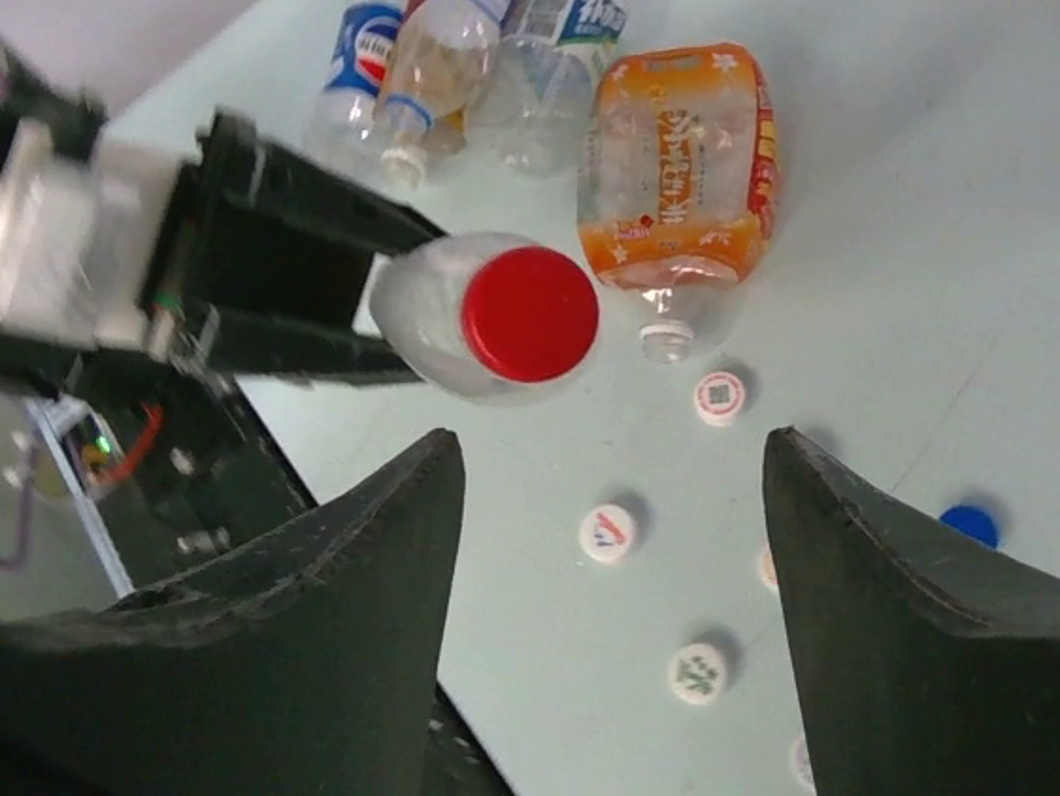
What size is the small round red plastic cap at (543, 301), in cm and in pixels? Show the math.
True size ≈ 3.1 cm
Edge pixels: (482, 363), (578, 267)
Apparent size = √((578 - 482)² + (363 - 267)²) = 136 px
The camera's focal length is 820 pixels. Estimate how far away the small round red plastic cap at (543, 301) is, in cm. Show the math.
Distance from the camera = focal length · true size / apparent size = 820 · 3.1 / 136 = 18.7 cm
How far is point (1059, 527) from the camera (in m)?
0.400
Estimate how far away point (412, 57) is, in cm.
49.6
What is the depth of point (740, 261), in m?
0.463
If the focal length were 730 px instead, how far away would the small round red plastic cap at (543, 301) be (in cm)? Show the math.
Distance from the camera = focal length · true size / apparent size = 730 · 3.1 / 136 = 16.6 cm
